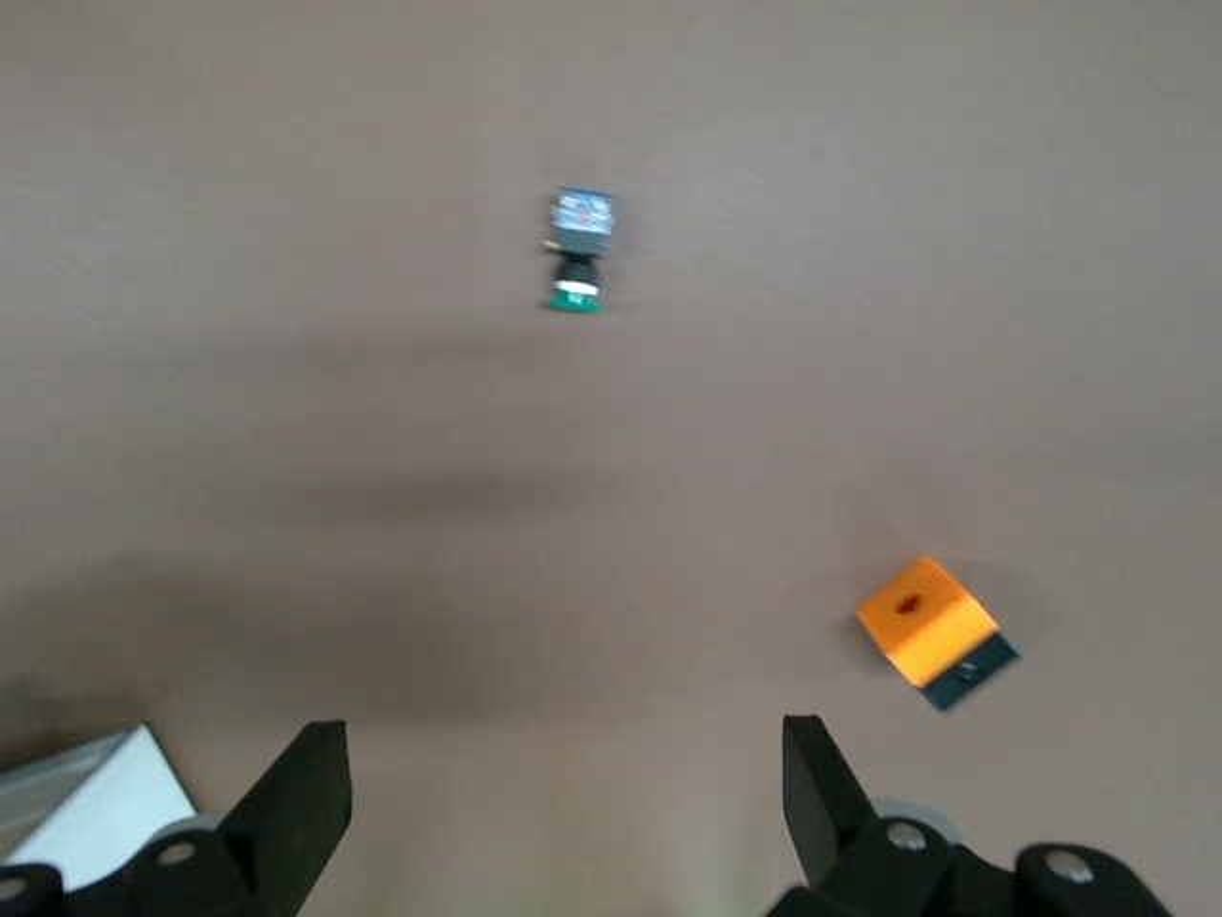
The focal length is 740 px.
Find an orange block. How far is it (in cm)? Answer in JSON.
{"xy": [923, 619], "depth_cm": 52.5}
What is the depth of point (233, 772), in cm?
62.3
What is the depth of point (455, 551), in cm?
57.4
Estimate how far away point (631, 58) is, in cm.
48.4
